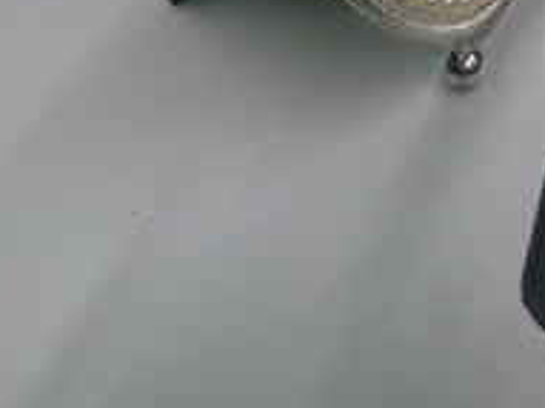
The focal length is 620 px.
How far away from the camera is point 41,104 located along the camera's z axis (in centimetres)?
23.3

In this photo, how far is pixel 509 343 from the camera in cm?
14.8

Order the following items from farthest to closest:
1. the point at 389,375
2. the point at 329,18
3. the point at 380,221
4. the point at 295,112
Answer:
the point at 329,18 > the point at 295,112 > the point at 380,221 > the point at 389,375

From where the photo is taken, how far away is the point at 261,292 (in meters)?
0.168

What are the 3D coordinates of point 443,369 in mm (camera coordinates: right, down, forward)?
(39, 38, 147)

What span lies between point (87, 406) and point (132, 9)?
0.167 metres

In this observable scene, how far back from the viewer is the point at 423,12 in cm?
17.3

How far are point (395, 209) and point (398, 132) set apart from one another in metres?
0.028

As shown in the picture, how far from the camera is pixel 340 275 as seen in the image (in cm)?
16.6

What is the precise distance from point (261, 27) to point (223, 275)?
10.5 centimetres

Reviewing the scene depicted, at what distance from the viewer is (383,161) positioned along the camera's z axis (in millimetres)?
186

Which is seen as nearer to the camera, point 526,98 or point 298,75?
point 526,98

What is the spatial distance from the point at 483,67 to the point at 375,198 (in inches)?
2.29

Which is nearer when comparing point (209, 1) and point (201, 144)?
point (201, 144)

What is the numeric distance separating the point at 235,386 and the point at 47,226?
8.6 cm

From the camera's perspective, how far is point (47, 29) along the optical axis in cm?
26.1

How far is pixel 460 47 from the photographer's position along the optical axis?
190 millimetres

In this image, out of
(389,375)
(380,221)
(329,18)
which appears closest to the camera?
(389,375)

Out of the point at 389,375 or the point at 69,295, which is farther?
the point at 69,295

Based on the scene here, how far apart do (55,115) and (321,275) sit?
124mm

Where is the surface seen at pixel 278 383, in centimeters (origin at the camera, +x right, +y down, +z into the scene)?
(0.1, 4.4, 15.2)

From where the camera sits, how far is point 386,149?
0.616 ft

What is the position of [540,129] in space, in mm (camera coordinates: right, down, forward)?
(74, -21, 181)
